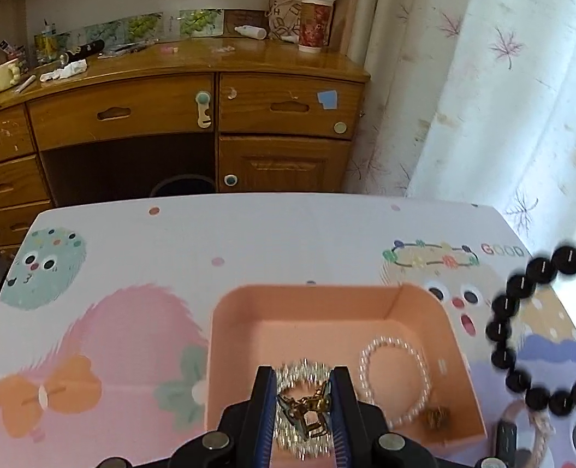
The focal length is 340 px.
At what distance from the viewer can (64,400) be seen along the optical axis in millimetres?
193

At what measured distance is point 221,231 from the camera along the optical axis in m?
0.35

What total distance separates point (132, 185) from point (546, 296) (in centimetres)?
122.5

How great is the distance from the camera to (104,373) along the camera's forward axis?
0.22 meters

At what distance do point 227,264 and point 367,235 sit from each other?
15.7cm

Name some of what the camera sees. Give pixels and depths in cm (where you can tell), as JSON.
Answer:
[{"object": "gold trinket", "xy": [307, 407]}, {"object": "black bead bracelet", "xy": [566, 327]}, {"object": "wooden desk", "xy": [168, 104], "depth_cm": 70.4}, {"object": "pink tray", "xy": [460, 360], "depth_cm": 20.3}]

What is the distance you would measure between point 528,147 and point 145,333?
53.8cm

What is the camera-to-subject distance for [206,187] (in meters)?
1.10

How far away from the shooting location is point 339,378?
102mm

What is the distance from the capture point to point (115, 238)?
32.8cm

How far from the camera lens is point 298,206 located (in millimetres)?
395

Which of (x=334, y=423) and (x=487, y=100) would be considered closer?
(x=334, y=423)

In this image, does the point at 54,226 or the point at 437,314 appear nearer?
the point at 437,314

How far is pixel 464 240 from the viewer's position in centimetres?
38.9

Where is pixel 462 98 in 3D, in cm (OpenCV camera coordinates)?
(25.4, -21.4, 42.7)

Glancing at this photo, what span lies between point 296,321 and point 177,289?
4.34 inches

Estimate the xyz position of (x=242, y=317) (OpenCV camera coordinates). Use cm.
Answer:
(-3.6, 6.3, 25.3)
